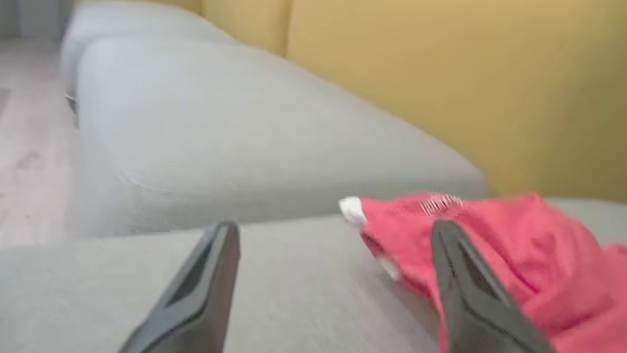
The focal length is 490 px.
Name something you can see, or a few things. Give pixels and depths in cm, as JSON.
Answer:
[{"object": "shorts", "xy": [572, 308], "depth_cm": 25.5}]

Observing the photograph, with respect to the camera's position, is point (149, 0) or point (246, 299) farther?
point (149, 0)

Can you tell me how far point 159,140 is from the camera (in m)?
0.63

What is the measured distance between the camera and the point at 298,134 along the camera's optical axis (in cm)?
69.4

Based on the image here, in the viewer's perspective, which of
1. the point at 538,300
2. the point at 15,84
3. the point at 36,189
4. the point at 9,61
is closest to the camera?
the point at 538,300

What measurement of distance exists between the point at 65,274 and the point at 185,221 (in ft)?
0.76

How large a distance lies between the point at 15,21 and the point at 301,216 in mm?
3191

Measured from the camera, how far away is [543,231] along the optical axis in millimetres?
290

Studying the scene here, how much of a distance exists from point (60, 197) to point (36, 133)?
19.54 inches

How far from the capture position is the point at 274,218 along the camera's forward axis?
0.58 meters

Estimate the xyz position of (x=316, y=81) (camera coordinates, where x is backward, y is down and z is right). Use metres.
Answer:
(-1.096, -0.208, 0.007)

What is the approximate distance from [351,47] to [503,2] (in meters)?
0.50

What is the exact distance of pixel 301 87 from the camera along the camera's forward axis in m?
0.97

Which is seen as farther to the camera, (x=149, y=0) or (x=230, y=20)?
(x=149, y=0)

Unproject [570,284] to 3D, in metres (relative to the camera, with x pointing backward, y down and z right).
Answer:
(-0.255, 0.058, 0.138)

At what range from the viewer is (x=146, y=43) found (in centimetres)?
124.3

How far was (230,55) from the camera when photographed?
122.3cm

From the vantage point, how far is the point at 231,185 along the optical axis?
22.31 inches
